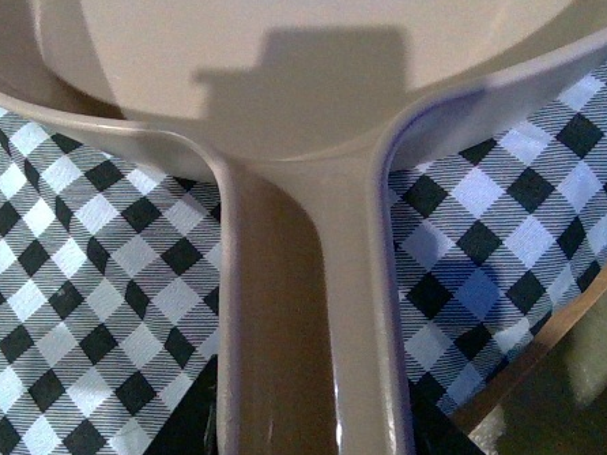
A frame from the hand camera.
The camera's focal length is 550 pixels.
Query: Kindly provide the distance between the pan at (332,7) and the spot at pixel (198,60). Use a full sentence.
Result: Measured point to point, the pan at (332,7) and the spot at pixel (198,60) are 46 mm apart.
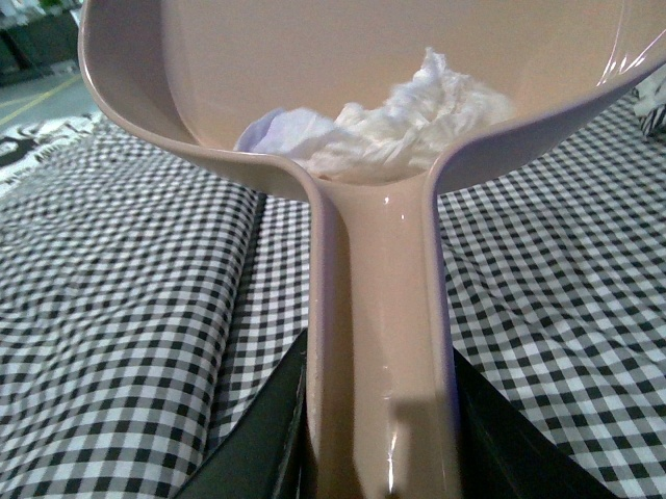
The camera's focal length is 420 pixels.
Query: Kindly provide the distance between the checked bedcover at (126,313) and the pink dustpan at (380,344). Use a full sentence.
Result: Measured point to point, the checked bedcover at (126,313) and the pink dustpan at (380,344) are 420 mm apart.
